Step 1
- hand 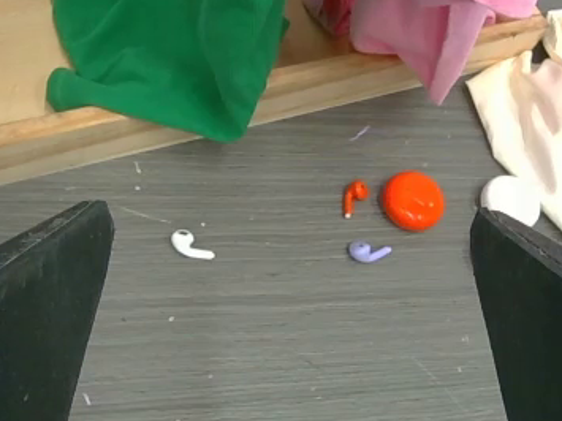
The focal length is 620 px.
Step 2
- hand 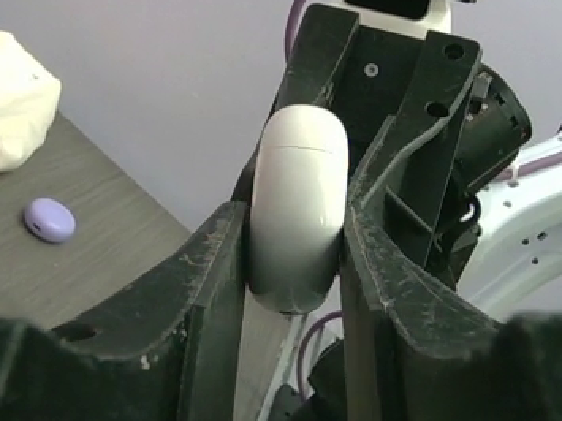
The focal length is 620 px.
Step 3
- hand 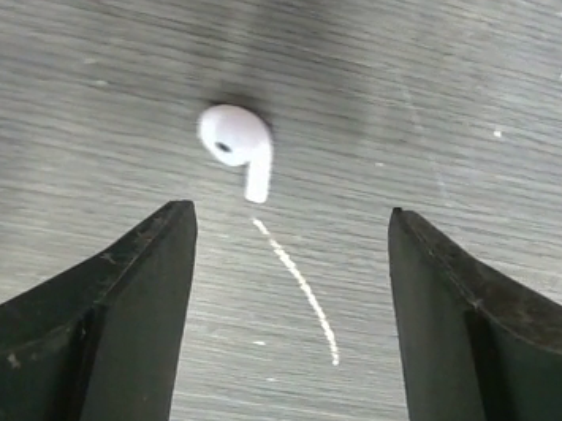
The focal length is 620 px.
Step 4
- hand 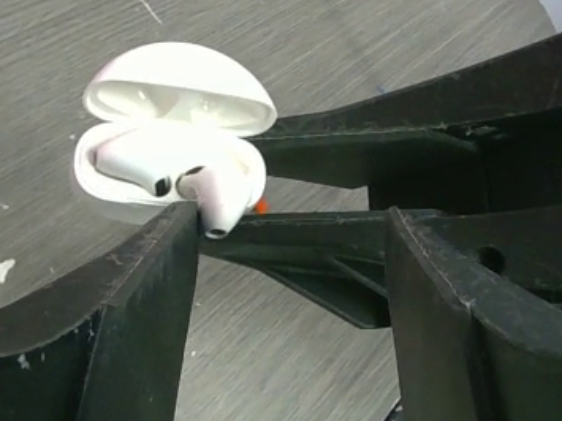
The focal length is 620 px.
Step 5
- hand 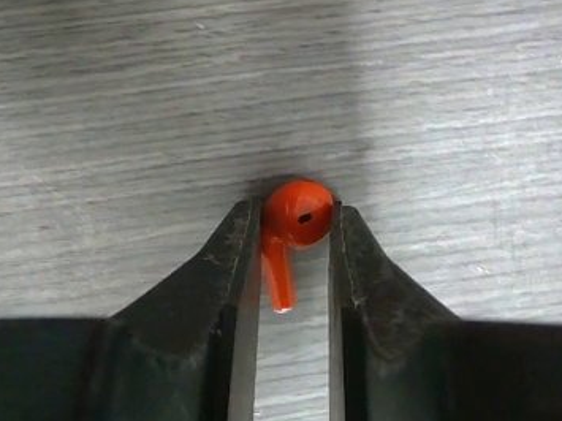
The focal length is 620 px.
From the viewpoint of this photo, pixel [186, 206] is 0.15m away.
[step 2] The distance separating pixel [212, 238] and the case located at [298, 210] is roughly 0.02m.
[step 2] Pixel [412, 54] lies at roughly 0.25m from the camera.
